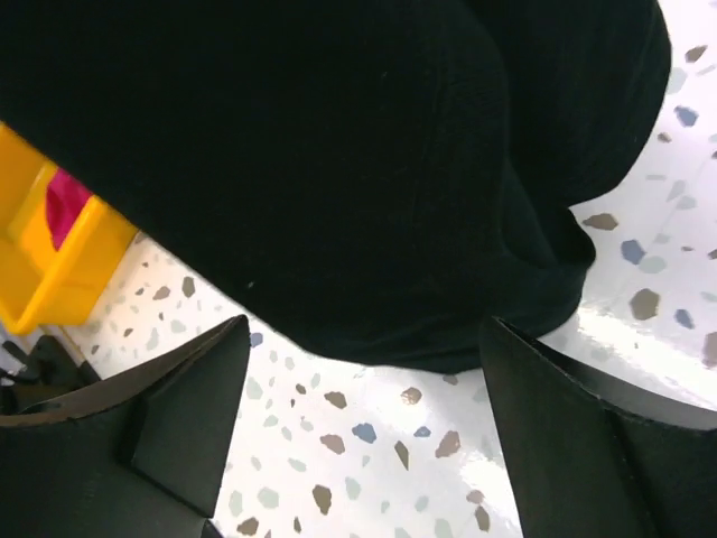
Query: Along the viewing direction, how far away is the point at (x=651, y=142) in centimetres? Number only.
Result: 27.4
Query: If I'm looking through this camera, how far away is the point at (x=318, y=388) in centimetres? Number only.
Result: 33.2
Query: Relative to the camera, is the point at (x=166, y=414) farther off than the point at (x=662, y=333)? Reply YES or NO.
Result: NO
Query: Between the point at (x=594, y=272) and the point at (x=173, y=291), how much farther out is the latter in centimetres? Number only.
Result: 14.6
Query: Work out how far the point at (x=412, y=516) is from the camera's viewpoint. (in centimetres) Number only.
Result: 28.4
